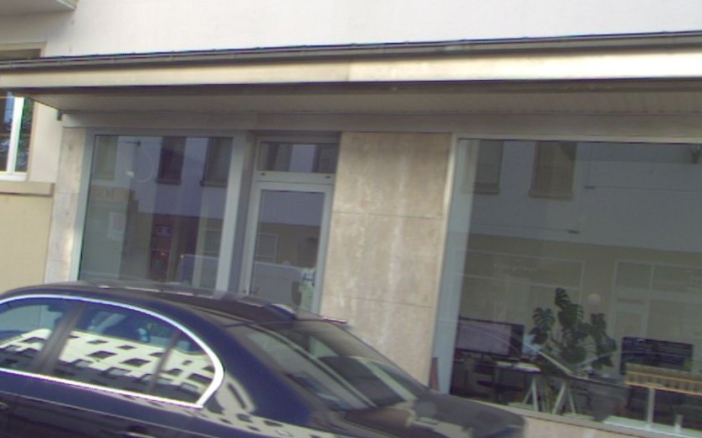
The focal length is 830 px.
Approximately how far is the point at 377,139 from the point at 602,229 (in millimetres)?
6326

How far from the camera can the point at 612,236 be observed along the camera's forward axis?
12.8 meters

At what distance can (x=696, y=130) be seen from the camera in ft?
21.7

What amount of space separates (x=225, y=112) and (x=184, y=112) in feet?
1.69

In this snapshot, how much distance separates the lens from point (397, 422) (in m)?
3.54

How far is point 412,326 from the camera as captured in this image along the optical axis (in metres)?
7.23

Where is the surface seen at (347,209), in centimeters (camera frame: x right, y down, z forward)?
(-5, -8, 761)

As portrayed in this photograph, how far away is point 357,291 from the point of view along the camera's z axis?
7.48 meters

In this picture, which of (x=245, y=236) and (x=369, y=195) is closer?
(x=369, y=195)

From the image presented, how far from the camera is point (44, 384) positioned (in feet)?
12.6

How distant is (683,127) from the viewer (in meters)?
6.64

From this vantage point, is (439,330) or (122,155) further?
(122,155)

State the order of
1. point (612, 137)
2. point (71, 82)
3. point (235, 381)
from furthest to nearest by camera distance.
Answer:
point (71, 82)
point (612, 137)
point (235, 381)

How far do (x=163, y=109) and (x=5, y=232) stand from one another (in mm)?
2635

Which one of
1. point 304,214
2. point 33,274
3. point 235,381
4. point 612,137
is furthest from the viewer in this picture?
point 304,214

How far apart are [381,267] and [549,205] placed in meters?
5.26

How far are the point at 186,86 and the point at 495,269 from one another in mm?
6215

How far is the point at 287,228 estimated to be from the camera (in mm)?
13507

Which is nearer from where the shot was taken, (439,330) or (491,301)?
(439,330)

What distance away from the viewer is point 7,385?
3.94 metres

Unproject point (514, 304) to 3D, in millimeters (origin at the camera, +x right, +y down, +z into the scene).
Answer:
(2220, 1164, 11932)

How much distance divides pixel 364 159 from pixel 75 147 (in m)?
3.41

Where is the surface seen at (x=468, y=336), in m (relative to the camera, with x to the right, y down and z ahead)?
(1.33, 1.32, 9.85)
